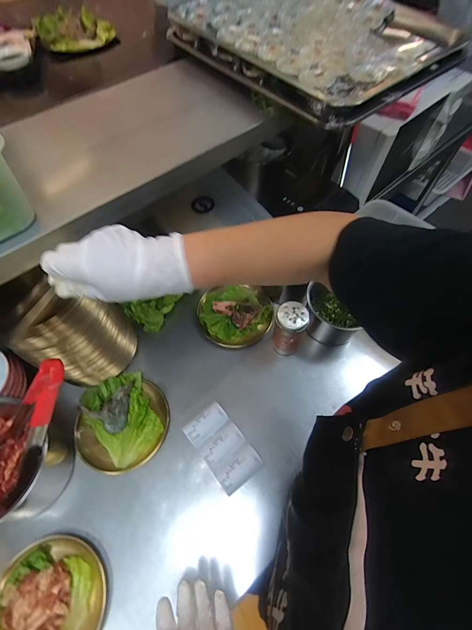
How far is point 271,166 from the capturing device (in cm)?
80.2

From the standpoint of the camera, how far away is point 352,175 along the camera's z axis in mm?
898

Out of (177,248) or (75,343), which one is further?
(75,343)

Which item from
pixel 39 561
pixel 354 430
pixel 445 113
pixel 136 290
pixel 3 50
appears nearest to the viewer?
pixel 354 430

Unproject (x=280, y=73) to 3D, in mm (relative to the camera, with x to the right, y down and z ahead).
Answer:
(72, -390, 498)

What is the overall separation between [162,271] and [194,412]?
13.94 inches

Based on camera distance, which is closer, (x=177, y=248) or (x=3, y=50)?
(x=177, y=248)

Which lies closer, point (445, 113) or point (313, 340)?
point (313, 340)

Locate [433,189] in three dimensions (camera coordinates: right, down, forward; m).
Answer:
(1.048, -0.664, 1.636)

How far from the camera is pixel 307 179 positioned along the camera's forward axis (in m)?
0.771

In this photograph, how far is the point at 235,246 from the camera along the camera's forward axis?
33.8 cm

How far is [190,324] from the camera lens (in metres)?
0.668

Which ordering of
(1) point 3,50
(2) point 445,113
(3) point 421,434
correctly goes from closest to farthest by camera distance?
(3) point 421,434 < (1) point 3,50 < (2) point 445,113

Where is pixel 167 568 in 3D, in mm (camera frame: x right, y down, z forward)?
(-107, 396, 481)

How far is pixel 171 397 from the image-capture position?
2.001 ft

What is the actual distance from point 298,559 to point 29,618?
1.425 feet

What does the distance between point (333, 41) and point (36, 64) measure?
567 millimetres

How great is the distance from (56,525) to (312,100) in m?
0.786

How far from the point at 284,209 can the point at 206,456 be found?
650 mm

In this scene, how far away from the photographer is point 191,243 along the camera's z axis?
0.329 metres

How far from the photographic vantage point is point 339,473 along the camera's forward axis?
0.250 meters

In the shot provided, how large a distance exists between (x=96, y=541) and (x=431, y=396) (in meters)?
0.542

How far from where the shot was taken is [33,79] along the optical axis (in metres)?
0.612
